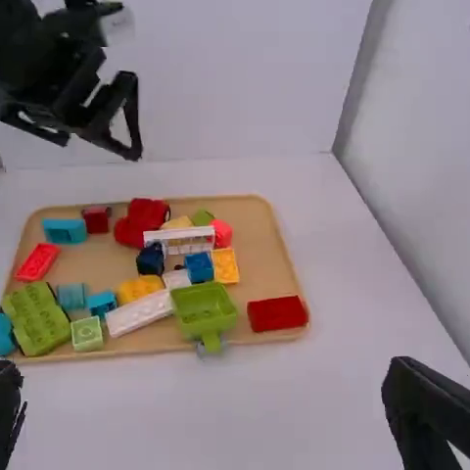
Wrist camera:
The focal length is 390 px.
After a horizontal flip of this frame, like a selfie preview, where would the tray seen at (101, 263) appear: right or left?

Right.

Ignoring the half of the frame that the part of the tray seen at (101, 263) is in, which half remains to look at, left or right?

Right.

